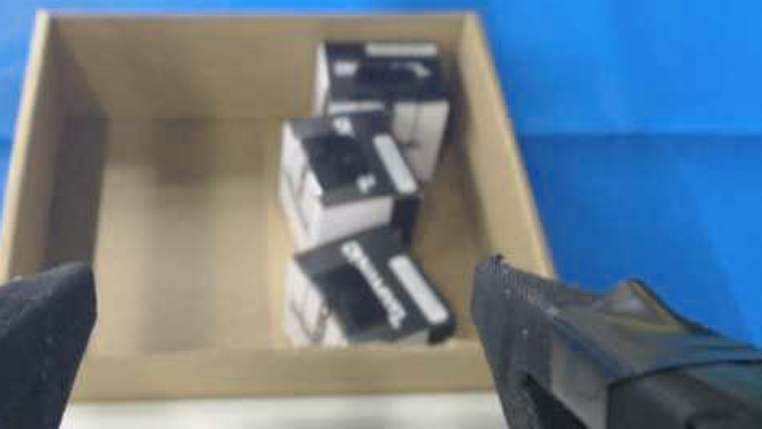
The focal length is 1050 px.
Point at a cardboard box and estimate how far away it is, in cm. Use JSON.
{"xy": [144, 167], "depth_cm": 54.1}
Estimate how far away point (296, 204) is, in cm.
49.7
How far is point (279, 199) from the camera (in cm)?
53.0
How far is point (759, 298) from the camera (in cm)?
50.0
